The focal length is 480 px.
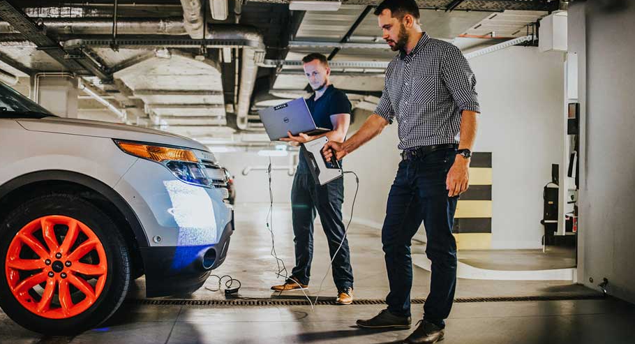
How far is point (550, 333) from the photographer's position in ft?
8.08

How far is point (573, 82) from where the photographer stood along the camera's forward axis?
4.10 m

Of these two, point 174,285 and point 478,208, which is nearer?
point 174,285

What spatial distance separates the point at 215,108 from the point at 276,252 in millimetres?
6731

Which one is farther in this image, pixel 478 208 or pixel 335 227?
pixel 478 208

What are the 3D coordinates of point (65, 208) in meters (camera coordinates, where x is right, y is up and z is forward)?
(-1.16, -0.17, 2.21)

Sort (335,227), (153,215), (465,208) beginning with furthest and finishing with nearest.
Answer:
(465,208) > (335,227) > (153,215)

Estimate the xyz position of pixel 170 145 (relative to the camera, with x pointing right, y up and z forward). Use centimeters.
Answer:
(-72, 13, 238)

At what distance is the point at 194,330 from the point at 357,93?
794 centimetres

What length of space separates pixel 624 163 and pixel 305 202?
82.7 inches

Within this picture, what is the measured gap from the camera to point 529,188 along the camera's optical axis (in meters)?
6.57

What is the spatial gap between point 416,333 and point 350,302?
87 cm

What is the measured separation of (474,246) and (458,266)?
1.79 meters

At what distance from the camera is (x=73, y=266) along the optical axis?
223cm

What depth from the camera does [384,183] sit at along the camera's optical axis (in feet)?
32.4

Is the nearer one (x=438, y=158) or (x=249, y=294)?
(x=438, y=158)

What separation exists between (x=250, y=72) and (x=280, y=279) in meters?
4.60

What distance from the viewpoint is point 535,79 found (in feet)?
21.9

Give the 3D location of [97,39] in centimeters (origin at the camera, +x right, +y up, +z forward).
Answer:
(-267, 160, 587)

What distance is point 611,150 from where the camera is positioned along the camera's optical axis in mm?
3289

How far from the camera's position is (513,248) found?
6.37 m

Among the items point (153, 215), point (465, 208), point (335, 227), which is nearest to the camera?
point (153, 215)

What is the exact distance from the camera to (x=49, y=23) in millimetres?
5842
